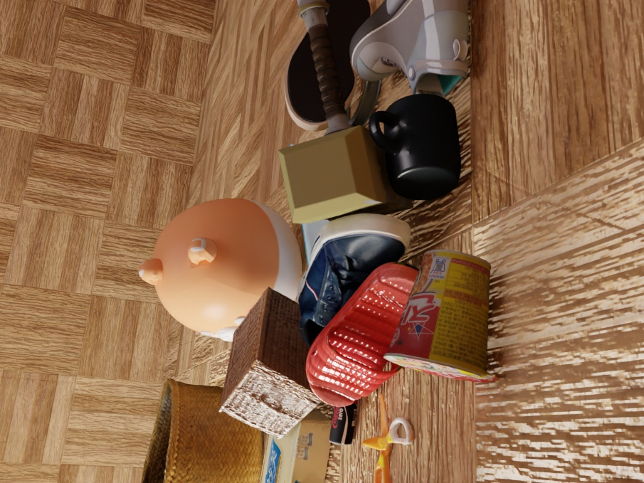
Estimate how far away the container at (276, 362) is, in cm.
98.4
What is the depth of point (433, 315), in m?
0.59
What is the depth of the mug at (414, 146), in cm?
73.4
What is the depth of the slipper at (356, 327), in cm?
78.2
